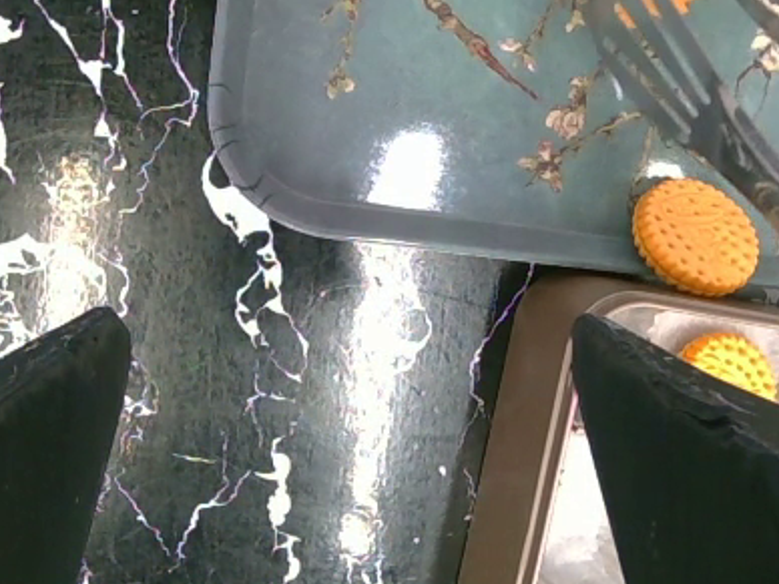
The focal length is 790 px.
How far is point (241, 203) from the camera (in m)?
0.28
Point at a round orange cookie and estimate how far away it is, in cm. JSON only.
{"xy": [693, 235], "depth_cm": 28.2}
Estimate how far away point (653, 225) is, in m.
0.28
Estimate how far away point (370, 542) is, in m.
0.31
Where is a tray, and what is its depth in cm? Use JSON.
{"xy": [408, 95], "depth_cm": 28.6}
